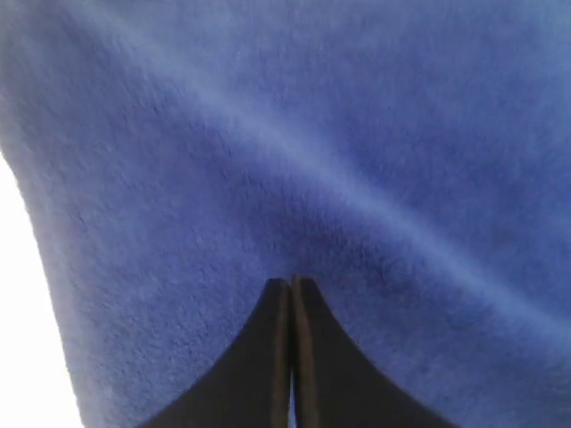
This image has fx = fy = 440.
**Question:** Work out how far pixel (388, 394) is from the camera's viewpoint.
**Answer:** 6.7 cm.

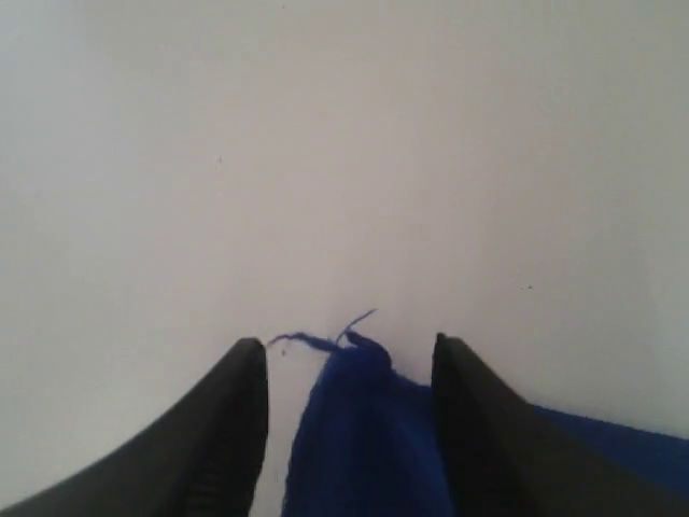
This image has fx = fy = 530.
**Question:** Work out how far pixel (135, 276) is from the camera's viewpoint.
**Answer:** 19.0 cm.

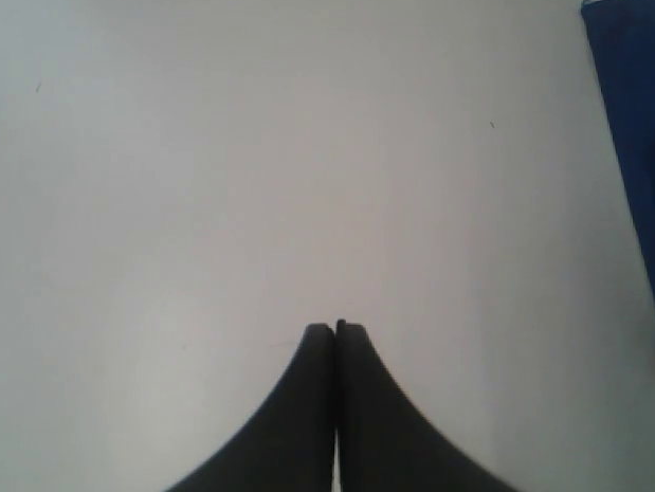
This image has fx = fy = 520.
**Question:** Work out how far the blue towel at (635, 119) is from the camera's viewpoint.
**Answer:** 40.2 cm.

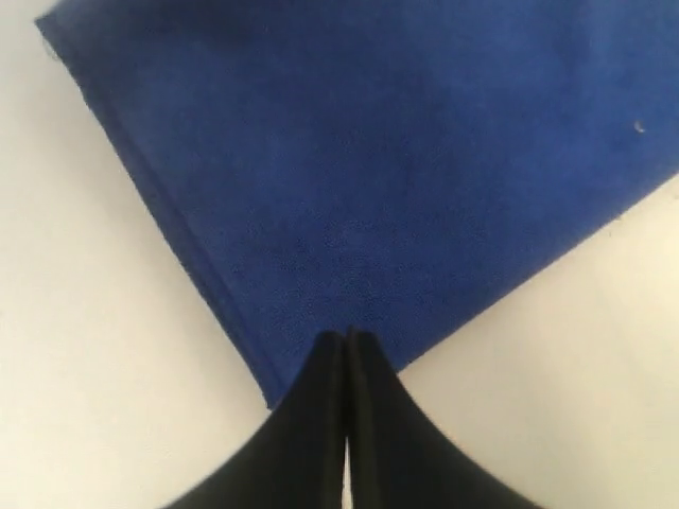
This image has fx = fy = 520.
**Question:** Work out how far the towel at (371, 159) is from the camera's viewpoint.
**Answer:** 22.2 cm.

